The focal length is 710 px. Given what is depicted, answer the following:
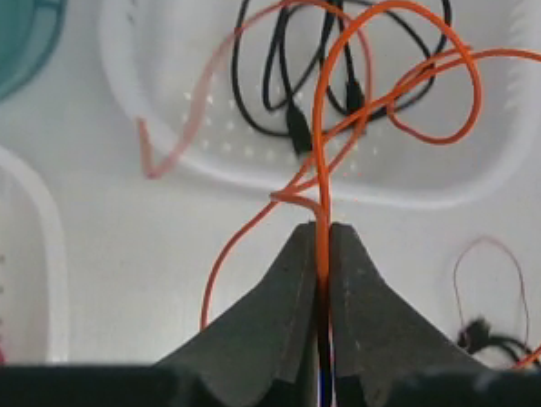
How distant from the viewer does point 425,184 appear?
1.655ft

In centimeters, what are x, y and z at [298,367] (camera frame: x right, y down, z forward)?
(0.3, 1.8, 7.9)

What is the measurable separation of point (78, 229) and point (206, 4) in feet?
0.667

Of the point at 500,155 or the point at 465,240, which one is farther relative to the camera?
the point at 465,240

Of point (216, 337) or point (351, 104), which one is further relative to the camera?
point (351, 104)

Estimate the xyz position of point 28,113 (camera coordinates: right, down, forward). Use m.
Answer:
(-0.178, -0.067, 0.540)

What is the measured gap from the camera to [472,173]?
1.517ft

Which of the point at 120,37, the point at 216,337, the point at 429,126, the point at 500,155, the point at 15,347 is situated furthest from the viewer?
the point at 429,126

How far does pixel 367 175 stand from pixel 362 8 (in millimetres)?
144

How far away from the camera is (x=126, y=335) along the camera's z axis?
0.533m

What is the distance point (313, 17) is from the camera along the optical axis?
0.592m

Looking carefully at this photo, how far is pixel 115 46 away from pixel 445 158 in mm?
238

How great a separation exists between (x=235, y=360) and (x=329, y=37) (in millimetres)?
538

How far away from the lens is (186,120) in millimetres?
559

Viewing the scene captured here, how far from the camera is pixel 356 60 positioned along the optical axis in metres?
0.596

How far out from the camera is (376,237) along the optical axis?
0.585 metres

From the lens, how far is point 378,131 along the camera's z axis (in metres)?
0.593
